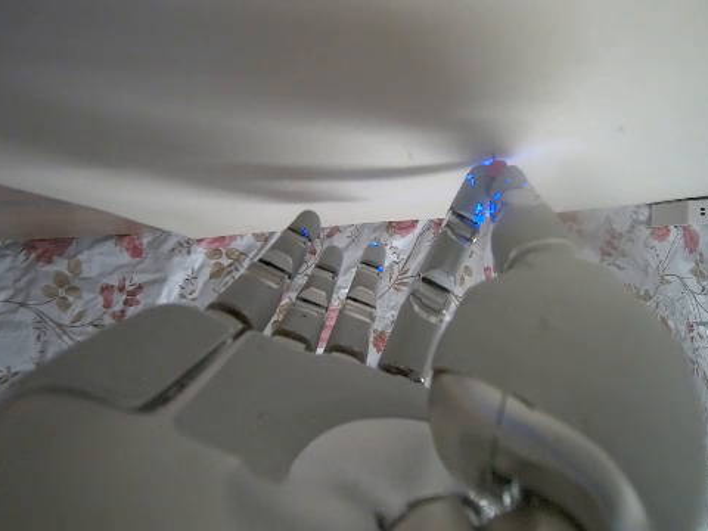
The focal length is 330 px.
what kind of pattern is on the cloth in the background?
it has a floral print with flowers, leaves and thin stems.

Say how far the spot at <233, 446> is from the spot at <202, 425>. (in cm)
Approximately 0.6 centimeters.

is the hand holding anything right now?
yes, it's pinching a tiny object between its thumb and index finger, up against a pale surface.

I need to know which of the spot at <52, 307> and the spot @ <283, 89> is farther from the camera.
The spot at <52, 307>.

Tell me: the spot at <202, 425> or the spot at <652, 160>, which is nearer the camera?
The spot at <202, 425>.

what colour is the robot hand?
grey

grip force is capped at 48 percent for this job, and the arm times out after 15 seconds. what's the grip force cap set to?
48 percent

